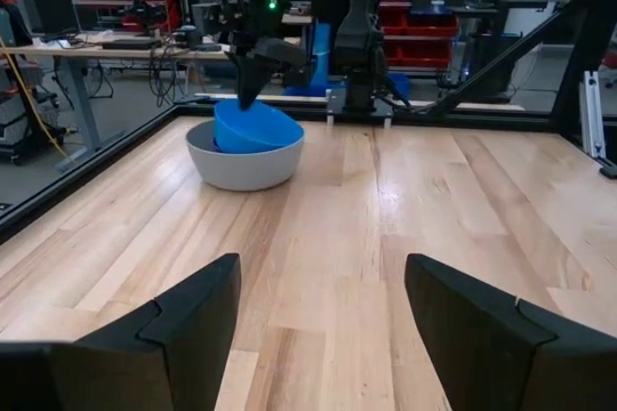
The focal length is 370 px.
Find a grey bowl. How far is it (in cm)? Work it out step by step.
Location: (255, 171)
Edges: (189, 149), (295, 169)
Size in pixels = √((295 − 189)² + (169 − 149)²) = 108 px
Physical size ≈ 14.1 cm
Distance from the camera = focal length × physical size ÷ size in pixels = 370 × 14.1 ÷ 108 = 48.3 cm
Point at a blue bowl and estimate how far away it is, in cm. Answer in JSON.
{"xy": [247, 138], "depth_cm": 45.7}
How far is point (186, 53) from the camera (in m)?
2.105
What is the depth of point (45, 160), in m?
2.854
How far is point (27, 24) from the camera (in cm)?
235.2
